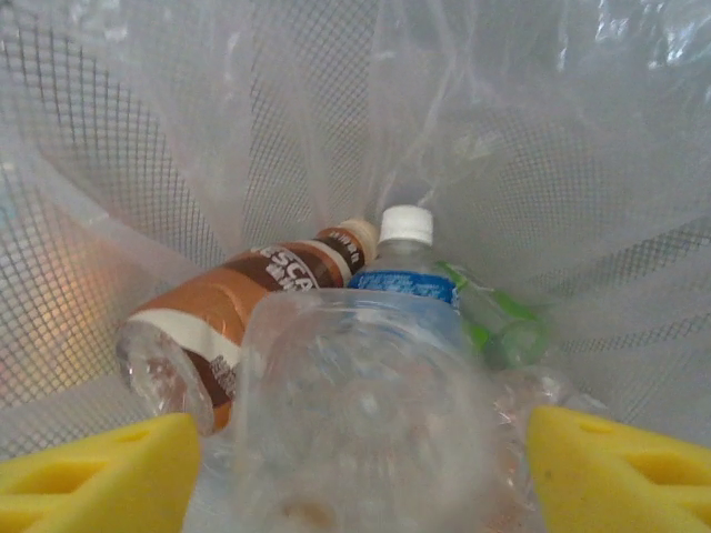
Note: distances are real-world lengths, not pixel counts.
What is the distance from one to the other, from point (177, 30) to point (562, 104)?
0.474ft

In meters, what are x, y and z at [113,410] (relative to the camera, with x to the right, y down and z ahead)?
(-0.092, 0.054, 0.163)

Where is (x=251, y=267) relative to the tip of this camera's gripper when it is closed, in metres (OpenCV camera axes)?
(-0.049, -0.035, 0.102)

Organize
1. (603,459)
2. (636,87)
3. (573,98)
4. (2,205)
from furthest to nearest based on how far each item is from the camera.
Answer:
(573,98) > (636,87) > (2,205) > (603,459)

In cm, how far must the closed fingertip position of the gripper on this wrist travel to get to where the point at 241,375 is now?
8.2

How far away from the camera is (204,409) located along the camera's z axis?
0.160 metres

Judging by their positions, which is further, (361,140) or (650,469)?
(361,140)

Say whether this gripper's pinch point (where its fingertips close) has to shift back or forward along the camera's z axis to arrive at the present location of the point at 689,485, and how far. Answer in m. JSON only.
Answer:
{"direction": "back", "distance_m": 0.033}

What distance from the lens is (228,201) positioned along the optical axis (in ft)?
0.659

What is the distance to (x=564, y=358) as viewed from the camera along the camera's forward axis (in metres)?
0.240

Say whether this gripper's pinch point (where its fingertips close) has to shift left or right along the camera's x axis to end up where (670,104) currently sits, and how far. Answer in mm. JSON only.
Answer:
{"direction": "right", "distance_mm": 101}

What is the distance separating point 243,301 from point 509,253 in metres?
0.165

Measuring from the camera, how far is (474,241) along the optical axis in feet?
0.885

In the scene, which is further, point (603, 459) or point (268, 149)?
point (268, 149)

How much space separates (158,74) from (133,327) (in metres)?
0.090

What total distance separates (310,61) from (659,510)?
0.172m

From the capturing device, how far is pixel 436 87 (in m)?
0.188

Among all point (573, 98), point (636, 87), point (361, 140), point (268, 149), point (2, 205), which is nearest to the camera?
point (2, 205)

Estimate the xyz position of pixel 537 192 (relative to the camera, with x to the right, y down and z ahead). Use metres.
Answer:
(0.091, -0.037, 0.217)

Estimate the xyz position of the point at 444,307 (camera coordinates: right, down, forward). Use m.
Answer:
(0.044, 0.020, 0.219)

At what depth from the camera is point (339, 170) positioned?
234mm

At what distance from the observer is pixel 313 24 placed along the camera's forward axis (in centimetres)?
16.0

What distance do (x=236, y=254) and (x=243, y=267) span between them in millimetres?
29

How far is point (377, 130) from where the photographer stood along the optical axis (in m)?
0.212

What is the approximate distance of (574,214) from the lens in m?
0.211

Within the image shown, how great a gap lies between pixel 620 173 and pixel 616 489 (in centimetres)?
14.8

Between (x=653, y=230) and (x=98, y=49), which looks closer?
(x=98, y=49)
